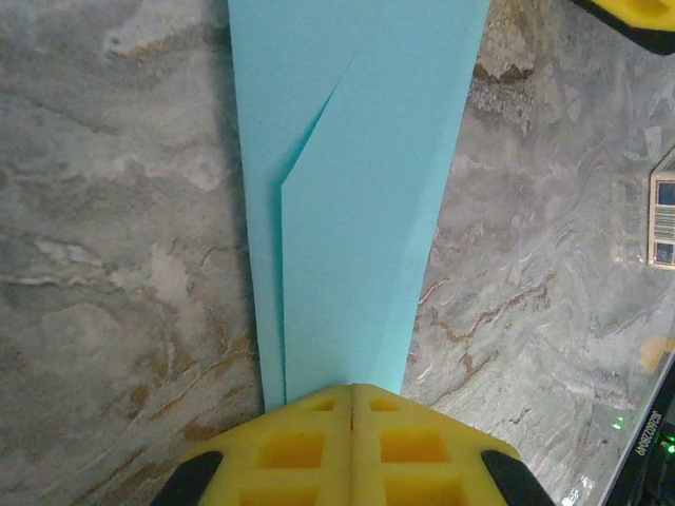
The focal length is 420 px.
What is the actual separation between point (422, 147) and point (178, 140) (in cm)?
5.5

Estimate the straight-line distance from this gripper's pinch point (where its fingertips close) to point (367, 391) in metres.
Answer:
0.011

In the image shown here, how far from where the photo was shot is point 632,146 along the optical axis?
19.9cm

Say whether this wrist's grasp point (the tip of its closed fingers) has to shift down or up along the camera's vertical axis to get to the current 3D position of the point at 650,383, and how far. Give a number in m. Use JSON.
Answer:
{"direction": "down", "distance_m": 0.062}

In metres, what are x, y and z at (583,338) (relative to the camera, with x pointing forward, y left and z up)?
(0.195, -0.114, -0.040)

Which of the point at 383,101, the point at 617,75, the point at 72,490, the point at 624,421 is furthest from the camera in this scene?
the point at 624,421

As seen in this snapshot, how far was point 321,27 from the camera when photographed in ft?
0.240

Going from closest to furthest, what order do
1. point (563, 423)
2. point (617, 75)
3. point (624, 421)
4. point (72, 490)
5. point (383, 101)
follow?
point (72, 490) → point (383, 101) → point (617, 75) → point (563, 423) → point (624, 421)

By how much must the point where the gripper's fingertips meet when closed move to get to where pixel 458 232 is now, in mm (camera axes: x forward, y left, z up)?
(22, -31, 41)

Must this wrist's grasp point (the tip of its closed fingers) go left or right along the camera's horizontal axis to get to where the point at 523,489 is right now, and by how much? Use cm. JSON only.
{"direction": "right", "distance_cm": 2.2}

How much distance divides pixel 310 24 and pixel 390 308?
0.201 ft

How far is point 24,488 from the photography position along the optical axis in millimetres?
57

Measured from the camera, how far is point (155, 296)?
6.4cm

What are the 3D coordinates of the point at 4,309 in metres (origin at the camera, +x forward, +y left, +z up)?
(0.052, 0.043, -0.007)

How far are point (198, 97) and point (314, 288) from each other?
0.129ft

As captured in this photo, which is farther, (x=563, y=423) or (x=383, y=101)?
(x=563, y=423)

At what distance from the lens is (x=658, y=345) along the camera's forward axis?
0.303 meters

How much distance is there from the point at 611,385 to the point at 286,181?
0.819 ft

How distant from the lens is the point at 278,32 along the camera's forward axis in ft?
0.224

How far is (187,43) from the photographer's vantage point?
62mm

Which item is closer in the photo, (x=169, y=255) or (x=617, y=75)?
(x=169, y=255)

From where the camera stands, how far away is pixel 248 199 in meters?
0.071

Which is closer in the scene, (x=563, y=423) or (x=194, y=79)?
(x=194, y=79)

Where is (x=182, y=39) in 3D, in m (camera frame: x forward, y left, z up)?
(0.061, 0.024, 0.032)

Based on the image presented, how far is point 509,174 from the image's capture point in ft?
0.420

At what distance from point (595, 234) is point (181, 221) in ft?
0.602

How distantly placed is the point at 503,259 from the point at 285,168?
0.088 meters
